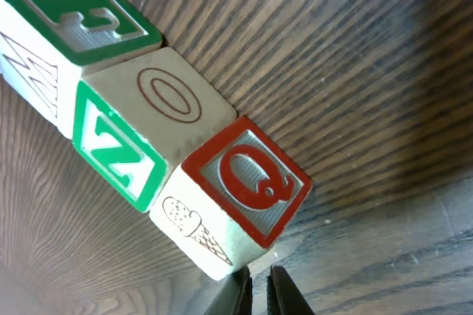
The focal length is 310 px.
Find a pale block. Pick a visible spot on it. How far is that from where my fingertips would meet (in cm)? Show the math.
Where the fingertips would meet: at (257, 282), depth ≈ 9.5 cm
Pale block: at (236, 190), depth ≈ 7.7 cm
Ahead = object depth - fingertip depth = 7.7 - 9.5 = -1.8 cm
Right of the fingertips ≈ -0.5 cm
Down from the fingertips ≈ -3.0 cm
Straight-line distance = √(ahead² + right² + down²) = √((-1.8)² + (-0.5)² + (-3.0)²) = 3.5 cm
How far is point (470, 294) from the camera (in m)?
0.086
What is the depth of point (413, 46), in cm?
6.2
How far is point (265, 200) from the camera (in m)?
0.081
